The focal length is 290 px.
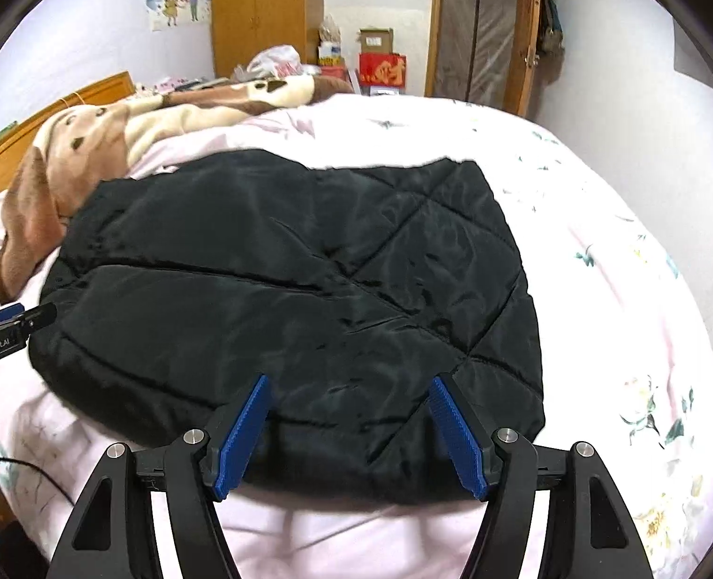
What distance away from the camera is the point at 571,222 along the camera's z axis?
0.339m

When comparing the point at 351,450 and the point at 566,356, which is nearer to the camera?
the point at 351,450

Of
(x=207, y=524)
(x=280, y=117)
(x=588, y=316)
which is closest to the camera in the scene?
(x=207, y=524)

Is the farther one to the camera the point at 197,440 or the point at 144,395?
the point at 144,395

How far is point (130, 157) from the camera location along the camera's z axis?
486 millimetres

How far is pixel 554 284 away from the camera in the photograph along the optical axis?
0.839ft

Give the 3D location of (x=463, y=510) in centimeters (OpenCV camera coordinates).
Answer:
(6.5, 13.0, 12.6)

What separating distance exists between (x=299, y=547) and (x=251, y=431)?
0.103 metres

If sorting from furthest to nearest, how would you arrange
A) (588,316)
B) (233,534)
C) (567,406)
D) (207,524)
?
(588,316), (567,406), (233,534), (207,524)

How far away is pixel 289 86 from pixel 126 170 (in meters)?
0.583

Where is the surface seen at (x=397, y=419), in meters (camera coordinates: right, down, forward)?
(0.021, 0.064, 0.132)

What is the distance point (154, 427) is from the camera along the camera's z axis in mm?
121

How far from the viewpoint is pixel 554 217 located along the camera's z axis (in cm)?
35.0

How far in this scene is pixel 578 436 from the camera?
14.8 centimetres

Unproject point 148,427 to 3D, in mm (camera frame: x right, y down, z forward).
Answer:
(-122, 79, 122)

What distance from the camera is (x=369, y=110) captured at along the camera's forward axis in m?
0.683

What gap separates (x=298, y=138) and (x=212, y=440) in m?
0.548

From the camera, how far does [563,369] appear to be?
0.620 feet

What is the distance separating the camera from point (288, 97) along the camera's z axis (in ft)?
2.540

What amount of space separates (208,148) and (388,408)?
61.4 cm

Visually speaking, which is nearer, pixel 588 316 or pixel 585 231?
pixel 588 316

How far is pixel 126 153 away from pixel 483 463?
830mm

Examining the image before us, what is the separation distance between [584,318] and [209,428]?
0.318 meters
